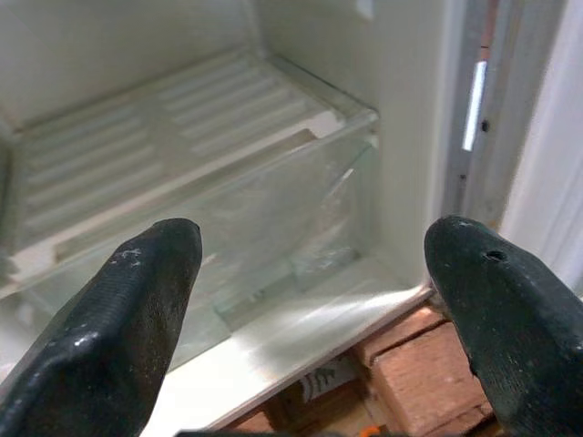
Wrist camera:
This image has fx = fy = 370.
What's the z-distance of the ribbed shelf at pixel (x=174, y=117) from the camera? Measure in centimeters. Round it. About 37 cm.
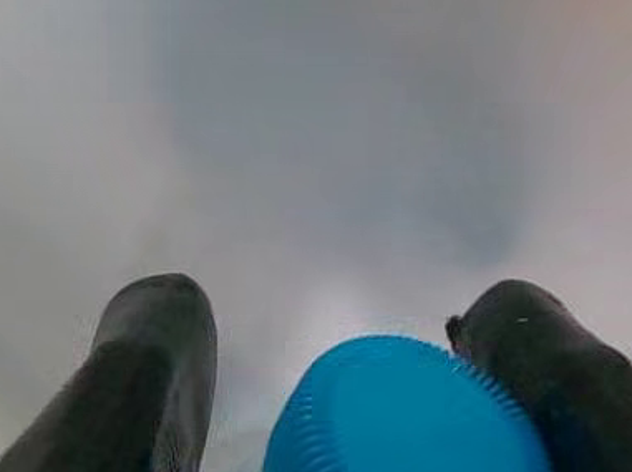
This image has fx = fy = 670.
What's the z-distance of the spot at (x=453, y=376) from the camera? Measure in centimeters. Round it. About 8 cm.
